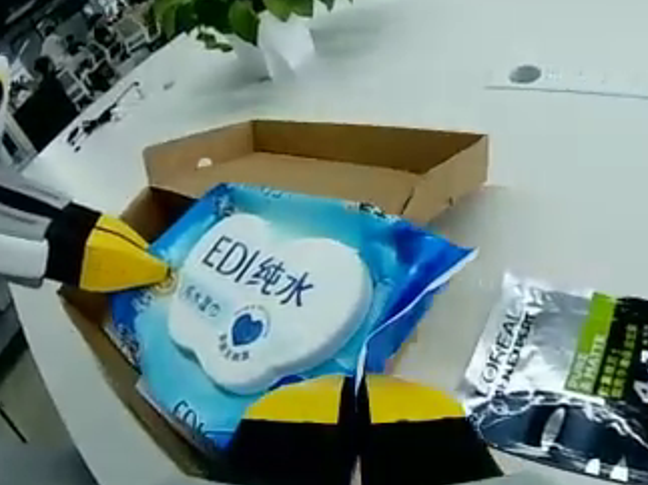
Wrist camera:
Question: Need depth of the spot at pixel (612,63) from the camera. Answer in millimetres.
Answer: ~375 millimetres

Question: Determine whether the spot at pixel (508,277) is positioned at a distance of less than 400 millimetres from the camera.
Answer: yes

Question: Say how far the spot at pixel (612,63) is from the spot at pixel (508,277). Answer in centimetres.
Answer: ~32.2 centimetres

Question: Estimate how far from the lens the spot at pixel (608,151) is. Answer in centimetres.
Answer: ~30.4 centimetres

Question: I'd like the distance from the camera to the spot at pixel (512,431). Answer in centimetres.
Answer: ~21.1 centimetres

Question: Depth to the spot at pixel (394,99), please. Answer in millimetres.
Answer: ~510 millimetres

